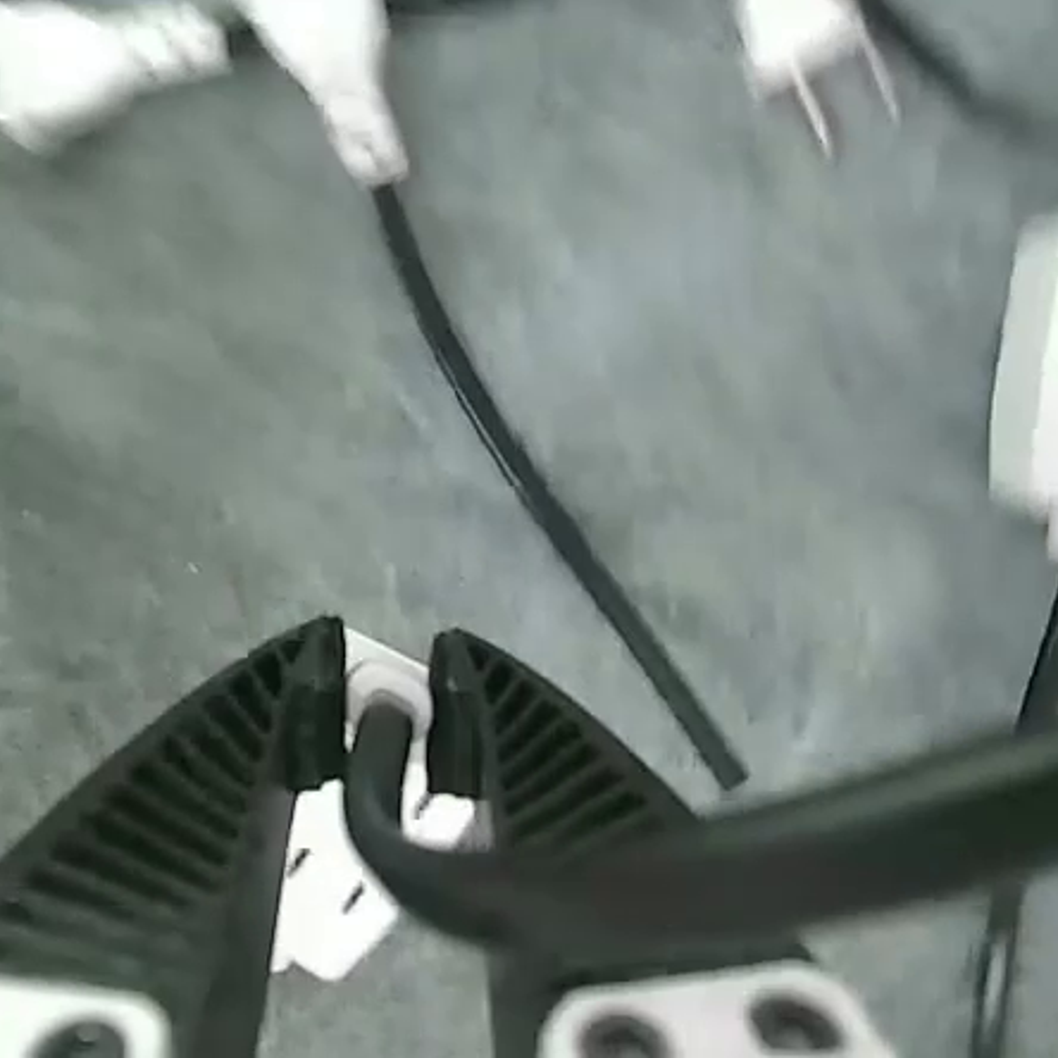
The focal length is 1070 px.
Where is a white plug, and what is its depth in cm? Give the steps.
Pixel: (60, 67)
Opposite edges: (65, 138), (71, 7)
Apparent size = sqrt((71 - 65)^2 + (138 - 7)^2) = 131 px
Physical size ≈ 2.2 cm
Depth = focal length * physical size / apparent size = 1070 * 2.2 / 131 = 18.0 cm
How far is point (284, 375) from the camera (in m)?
0.20
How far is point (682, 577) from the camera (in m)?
0.20
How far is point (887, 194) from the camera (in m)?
0.20
